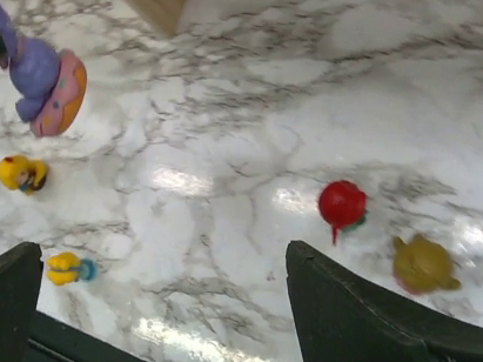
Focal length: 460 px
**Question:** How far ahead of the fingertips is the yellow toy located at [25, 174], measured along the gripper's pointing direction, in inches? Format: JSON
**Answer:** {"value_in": 10.0}

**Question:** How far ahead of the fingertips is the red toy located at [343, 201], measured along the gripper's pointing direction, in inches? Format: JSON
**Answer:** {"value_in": 4.8}

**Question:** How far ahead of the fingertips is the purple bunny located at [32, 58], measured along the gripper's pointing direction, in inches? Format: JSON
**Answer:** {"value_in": 6.1}

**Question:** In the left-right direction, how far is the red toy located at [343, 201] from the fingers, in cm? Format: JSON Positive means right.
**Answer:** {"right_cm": 12.2}

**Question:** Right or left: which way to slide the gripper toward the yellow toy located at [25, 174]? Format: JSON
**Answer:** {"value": "left"}

